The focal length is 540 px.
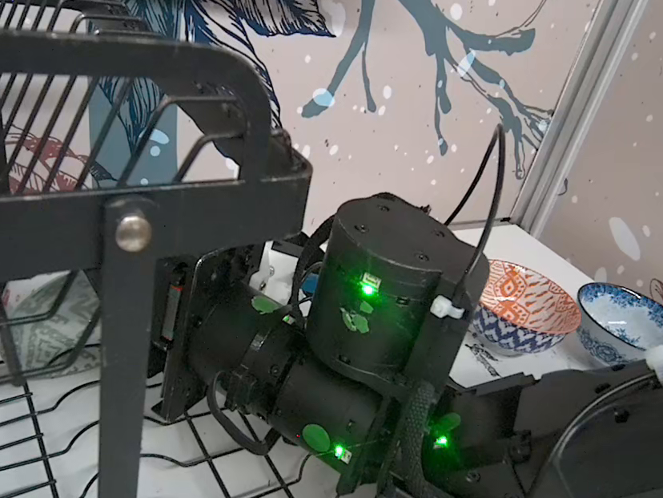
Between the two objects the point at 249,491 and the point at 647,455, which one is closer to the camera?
the point at 647,455

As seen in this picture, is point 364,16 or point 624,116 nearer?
point 364,16

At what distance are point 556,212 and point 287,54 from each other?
20.02 inches

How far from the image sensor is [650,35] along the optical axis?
29.44 inches

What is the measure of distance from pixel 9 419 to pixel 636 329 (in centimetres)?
60.6

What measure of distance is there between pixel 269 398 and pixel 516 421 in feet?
0.38

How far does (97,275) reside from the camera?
0.12m

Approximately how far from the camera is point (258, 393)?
0.865 ft

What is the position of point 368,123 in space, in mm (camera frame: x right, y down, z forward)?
(43, -139, 681)

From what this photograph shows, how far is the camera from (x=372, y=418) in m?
0.24

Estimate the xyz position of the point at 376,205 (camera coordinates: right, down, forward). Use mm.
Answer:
(20, -17, 252)

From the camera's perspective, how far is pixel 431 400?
8.98 inches

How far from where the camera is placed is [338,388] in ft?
0.82

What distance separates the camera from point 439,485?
228mm

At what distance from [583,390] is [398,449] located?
0.08 metres

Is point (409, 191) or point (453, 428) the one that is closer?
point (453, 428)

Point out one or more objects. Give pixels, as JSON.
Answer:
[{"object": "grey-green bowl", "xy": [49, 332]}]

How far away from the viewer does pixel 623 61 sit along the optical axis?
77.6 cm
